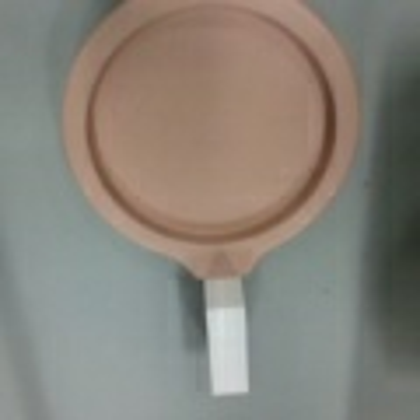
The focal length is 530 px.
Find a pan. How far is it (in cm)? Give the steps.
Position in the image: (211, 127)
Edges: (89, 197), (330, 197)
Apparent size = 330 - 89 = 241 px
Physical size ~ 11.6 cm
Depth = focal length * physical size / apparent size = 530 * 11.6 / 241 = 25.5 cm
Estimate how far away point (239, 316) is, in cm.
25.6
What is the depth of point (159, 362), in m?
0.322
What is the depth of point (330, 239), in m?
0.289
